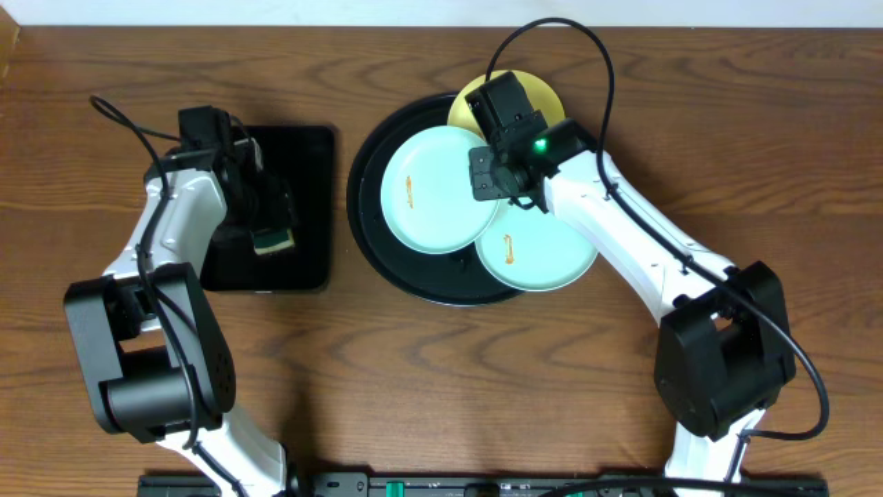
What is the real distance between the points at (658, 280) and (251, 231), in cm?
53.9
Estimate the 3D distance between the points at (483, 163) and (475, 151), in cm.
1.8
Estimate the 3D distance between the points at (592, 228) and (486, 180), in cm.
24.1
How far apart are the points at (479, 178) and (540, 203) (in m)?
0.17
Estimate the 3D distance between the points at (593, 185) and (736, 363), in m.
0.19
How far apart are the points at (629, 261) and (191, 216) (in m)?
0.39
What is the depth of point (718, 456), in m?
0.57
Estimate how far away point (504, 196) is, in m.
0.78
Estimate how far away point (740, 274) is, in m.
0.47
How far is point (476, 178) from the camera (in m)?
0.78
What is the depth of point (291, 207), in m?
0.84
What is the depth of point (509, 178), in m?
0.63
